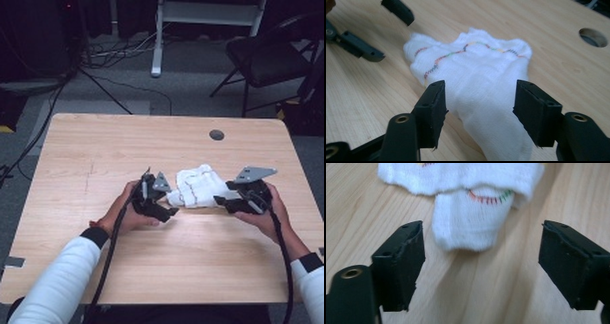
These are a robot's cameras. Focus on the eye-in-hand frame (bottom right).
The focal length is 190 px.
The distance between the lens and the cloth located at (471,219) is 11 cm.
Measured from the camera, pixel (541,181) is 15 cm away.
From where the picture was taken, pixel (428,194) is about 15 cm away.
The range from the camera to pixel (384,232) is 14 cm.
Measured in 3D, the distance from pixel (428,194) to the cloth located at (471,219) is 5 cm.
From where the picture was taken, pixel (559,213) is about 13 cm away.
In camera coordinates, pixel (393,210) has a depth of 14 cm.
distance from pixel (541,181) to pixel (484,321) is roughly 11 cm
